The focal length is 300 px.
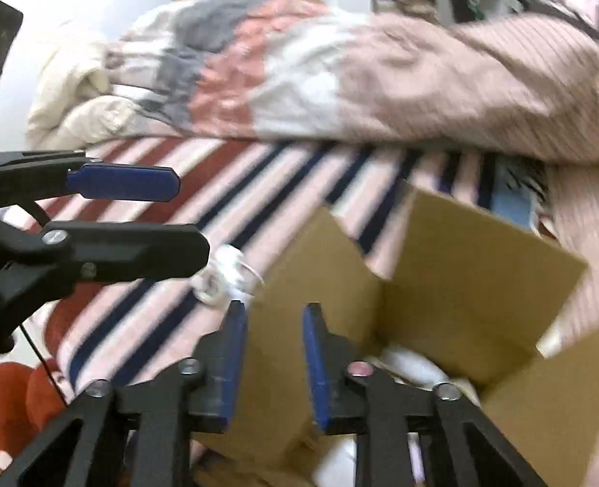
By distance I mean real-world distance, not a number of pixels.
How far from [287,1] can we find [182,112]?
1.264 feet

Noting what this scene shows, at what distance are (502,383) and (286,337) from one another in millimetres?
183

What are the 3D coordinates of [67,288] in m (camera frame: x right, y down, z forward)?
(-0.072, 0.015, 0.072)

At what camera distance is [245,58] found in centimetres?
46.6

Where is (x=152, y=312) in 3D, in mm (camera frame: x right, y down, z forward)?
(-172, 83, 317)

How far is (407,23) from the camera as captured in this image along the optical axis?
1.595 feet

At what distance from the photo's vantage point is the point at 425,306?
19.3 centimetres

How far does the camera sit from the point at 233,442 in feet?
0.453

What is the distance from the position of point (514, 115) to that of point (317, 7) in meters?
0.536

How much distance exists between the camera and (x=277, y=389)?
0.152 meters

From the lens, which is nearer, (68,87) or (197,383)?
(197,383)

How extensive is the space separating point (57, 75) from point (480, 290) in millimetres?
918

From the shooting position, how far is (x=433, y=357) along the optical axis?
0.745 ft

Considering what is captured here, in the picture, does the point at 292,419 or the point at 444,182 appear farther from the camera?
the point at 444,182

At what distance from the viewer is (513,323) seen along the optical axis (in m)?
0.151

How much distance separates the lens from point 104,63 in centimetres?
57.5

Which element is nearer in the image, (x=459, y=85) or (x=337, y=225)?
(x=337, y=225)

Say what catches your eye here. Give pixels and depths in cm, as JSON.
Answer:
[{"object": "open cardboard box", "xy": [455, 292], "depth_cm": 17.2}]
